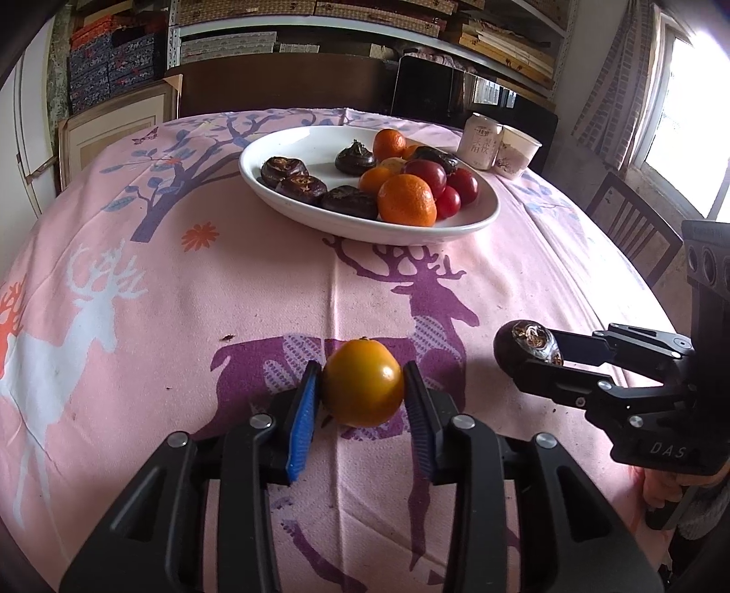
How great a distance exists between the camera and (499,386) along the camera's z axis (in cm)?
14.7

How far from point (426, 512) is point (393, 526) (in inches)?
0.66

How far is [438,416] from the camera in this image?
8.3cm

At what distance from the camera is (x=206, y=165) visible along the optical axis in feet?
0.875

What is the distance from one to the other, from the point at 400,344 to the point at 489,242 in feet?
0.526

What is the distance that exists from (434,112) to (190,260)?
1.185m

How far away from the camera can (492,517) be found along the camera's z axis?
0.042m

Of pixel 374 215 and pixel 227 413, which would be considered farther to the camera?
pixel 374 215

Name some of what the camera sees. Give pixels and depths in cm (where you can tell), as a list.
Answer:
- drink can (484, 146): 36.9 cm
- round orange-yellow fruit (363, 388): 10.3 cm
- wooden chair (634, 228)
- white oval dish (456, 226)
- paper cup (518, 153): 36.1 cm

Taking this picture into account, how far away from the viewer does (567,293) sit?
0.721 feet

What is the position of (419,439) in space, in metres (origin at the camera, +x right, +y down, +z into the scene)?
(0.019, 0.047, 0.085)

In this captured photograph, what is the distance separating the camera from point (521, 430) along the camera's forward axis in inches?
5.08

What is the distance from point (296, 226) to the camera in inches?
8.29

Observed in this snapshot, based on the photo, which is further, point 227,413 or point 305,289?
point 305,289

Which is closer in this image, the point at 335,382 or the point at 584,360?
the point at 335,382

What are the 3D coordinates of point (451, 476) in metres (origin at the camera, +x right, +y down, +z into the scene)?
(0.025, 0.049, 0.064)

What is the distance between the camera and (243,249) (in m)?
0.185

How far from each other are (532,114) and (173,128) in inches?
59.01
